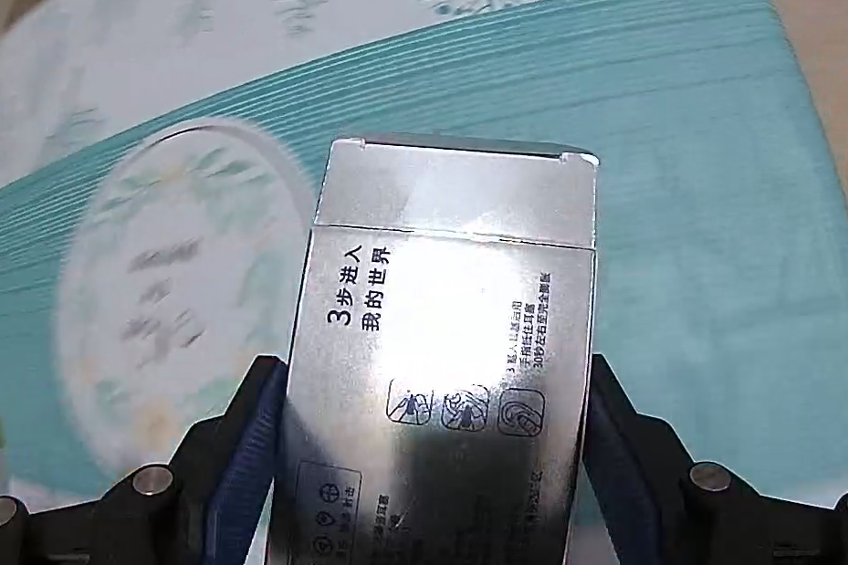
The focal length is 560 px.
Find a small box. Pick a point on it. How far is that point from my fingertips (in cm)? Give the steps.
Where the fingertips would meet: pixel (427, 388), depth: about 12.9 cm
Small box: pixel (441, 340), depth: about 11.2 cm
Forward = object depth - fingertip depth = 11.2 - 12.9 = -1.7 cm
Right of the fingertips: about 0.3 cm
Down from the fingertips: about -1.5 cm
Total distance = sqrt(forward^2 + right^2 + down^2) = sqrt((-1.7)^2 + 0.3^2 + (-1.5)^2) = 2.3 cm
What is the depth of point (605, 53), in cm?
24.1
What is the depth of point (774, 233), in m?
0.197
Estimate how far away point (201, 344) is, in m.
0.270
